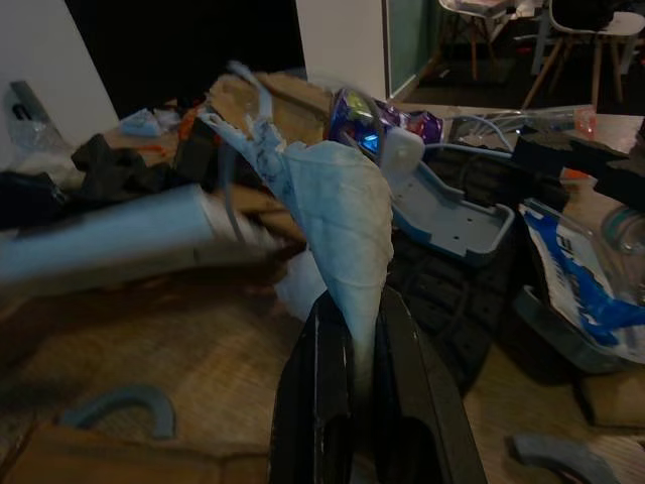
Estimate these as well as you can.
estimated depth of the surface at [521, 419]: 174 millimeters
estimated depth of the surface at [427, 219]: 229 millimeters
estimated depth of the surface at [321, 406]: 64 millimeters
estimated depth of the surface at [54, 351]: 231 millimeters
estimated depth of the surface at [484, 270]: 199 millimeters
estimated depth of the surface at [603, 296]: 172 millimeters
